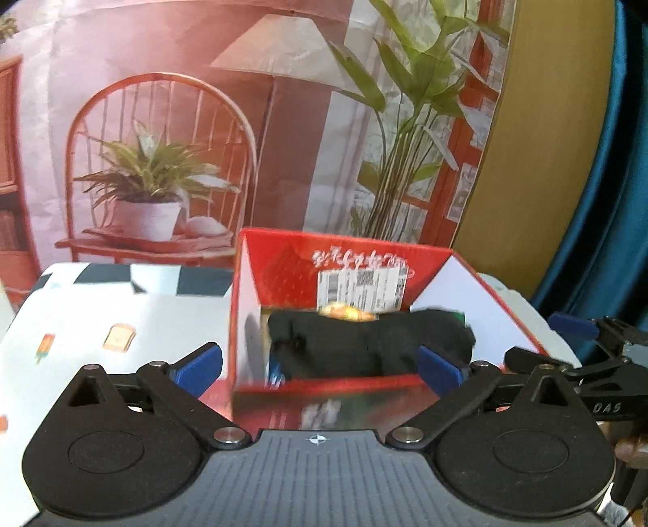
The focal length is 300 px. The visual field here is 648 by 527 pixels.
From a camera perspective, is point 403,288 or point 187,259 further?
point 187,259

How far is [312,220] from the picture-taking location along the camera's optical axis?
0.631 metres

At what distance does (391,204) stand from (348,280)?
0.309 metres

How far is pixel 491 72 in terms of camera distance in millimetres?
487

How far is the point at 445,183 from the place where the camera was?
0.634 m

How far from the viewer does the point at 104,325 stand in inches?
12.84

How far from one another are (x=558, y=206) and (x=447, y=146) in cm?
33.5

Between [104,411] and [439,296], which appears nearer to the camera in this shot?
[104,411]

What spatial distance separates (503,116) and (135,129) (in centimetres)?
77.9

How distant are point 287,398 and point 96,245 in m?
0.601

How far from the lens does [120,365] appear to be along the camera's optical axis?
28.6 cm

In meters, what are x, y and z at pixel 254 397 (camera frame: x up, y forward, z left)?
(-0.075, 0.169, 0.039)

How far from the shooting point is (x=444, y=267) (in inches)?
16.59

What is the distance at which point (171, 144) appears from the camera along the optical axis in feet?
1.529

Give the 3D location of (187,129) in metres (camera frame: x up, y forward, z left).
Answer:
(0.257, 0.459, 0.235)

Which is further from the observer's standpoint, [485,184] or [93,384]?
[485,184]

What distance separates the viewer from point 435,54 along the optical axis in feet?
1.495

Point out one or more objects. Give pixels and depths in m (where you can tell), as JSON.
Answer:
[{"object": "printed backdrop", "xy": [251, 121], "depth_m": 0.482}, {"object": "teal curtain", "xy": [608, 202]}, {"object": "desk", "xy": [81, 316], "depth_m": 0.324}]
